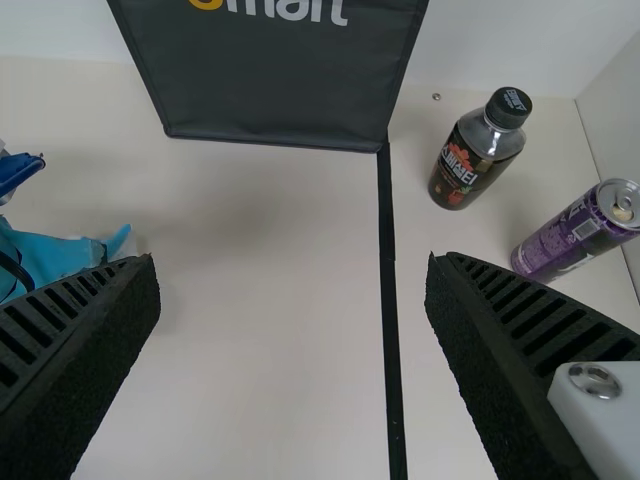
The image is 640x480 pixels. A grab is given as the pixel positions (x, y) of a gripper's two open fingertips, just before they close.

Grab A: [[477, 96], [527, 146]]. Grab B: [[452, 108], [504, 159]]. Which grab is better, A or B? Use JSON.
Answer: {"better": "A", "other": "slips"}

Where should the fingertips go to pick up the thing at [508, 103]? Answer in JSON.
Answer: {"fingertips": [[457, 110], [534, 149]]}

